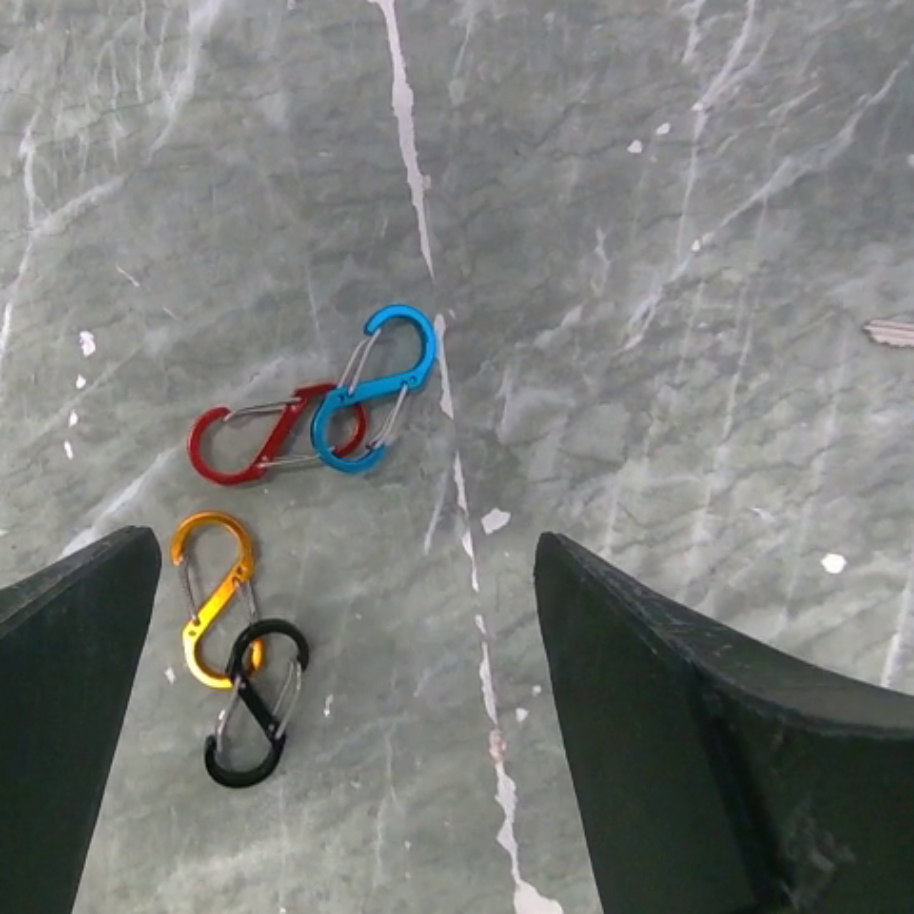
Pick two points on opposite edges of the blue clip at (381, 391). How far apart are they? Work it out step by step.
Physical size ≈ 2.0 cm
Edges: (345, 371), (402, 404)
Apparent size = √((402 − 345)² + (404 − 371)²) = 66 px
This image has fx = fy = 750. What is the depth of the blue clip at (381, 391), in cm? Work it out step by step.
Depth = focal length × physical size / apparent size = 750 × 2.0 / 66 = 22.7 cm
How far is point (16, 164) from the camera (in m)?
0.208
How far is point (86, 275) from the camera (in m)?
0.211
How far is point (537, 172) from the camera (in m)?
0.223
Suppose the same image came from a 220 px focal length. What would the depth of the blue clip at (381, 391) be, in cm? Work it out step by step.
Depth = focal length × physical size / apparent size = 220 × 2.0 / 66 = 6.7 cm
